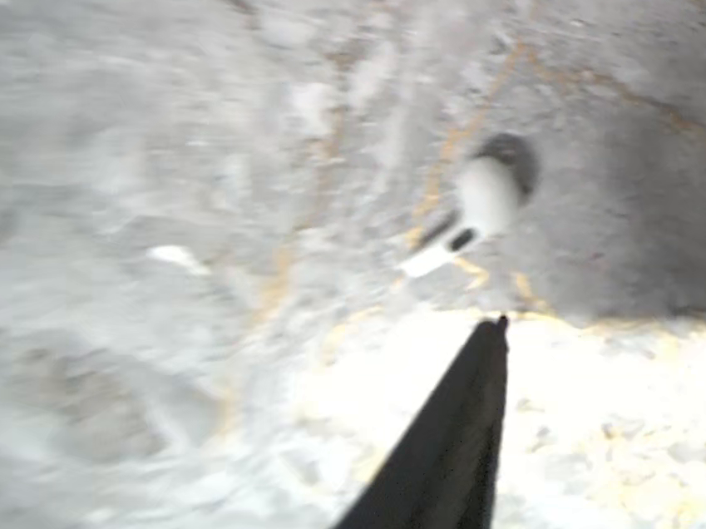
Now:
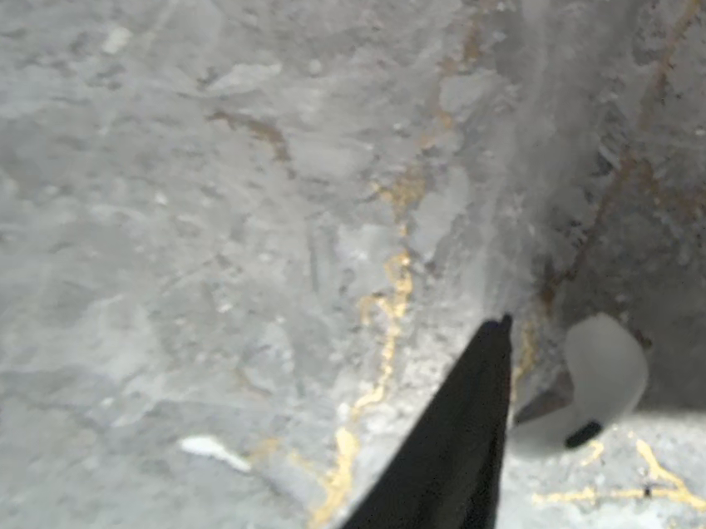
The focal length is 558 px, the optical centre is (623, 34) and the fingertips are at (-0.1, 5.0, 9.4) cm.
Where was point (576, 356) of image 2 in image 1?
[468, 196]
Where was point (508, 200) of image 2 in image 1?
[424, 69]
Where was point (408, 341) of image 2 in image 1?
[337, 177]
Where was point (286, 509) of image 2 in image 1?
[231, 310]
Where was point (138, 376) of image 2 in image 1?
[125, 194]
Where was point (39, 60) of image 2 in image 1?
out of view
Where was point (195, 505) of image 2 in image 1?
[160, 302]
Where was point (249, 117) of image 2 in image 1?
out of view
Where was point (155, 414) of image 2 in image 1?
[136, 226]
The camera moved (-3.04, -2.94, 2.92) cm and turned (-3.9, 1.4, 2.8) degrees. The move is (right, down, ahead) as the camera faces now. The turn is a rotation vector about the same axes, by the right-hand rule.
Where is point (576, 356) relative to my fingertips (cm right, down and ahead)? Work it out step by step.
Same point in image 1: (468, 196)
Lens distortion: small
Without the rotation = (468, 196) rotated by (3.9, -1.4, -2.8) degrees = (463, 164)
Disparity in y = 164 − 356 = -192 px
Pixels from centre = 164 − 34 = 130 px
Depth = (focal length × move down − pixels from centre × move ahead) ÷ disparity = (558 × (-2.94) − 130 × 2.92) ÷ (-192) = (-1640.52 − 379.6) ÷ (-192) = -2020.12 ÷ (-192) = 10.5 cm
Right of the camera ≈ -0.9 cm
Down from the camera ≈ 5.7 cm
Offset = (right, down, depth) − fingertips = (-0.9, 5.7, 10.5) − (-0.1, 5.0, 9.4) = (-0.8, 0.7, 1.1) cm
Would the fingertips close on that exact spot? maybe
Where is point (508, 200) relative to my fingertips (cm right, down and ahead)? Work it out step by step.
Same point in image 1: (424, 69)
Lens distortion: small
Without the rotation = (424, 69) rotated by (3.9, -1.4, -2.8) degrees = (410, 41)
Disparity in y = 41 − 200 = -159 px
Pixels from centre = 41 − 34 = 7 px
Depth = (focal length × move down − pixels from centre × move ahead) ÷ disparity = (558 × (-2.94) − 7 × 2.92) ÷ (-159) = (-1640.52 − 20.44) ÷ (-159) = -1660.96 ÷ (-159) = 10.4 cm
Right of the camera ≈ -2.1 cm
Down from the camera ≈ 2.9 cm
Offset = (right, down, depth) − fingertips = (-2.1, 2.9, 10.4) − (-0.1, 5.0, 9.4) = (-2.0, -2.1, 1.0) cm
Would the fingertips close on that exact spot? no
